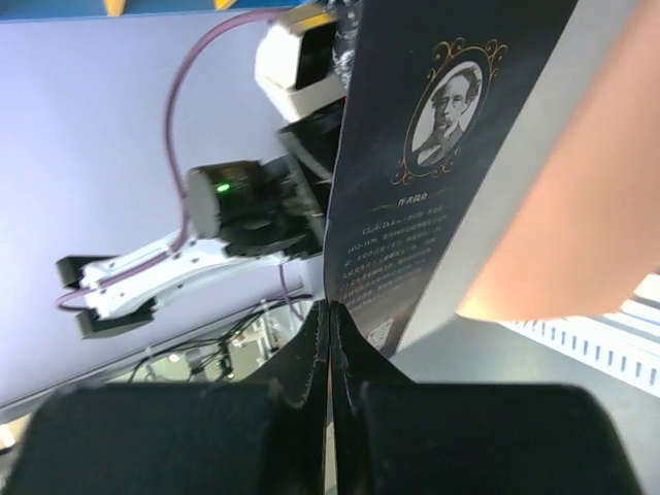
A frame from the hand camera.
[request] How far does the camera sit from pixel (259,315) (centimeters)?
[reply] 95.4 centimeters
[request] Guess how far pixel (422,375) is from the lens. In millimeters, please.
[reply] 654 millimeters
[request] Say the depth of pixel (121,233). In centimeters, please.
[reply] 77.3 centimeters
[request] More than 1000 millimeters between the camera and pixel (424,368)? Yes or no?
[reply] no
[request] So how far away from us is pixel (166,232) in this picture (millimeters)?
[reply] 817 millimeters
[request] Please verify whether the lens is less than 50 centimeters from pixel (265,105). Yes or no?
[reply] no
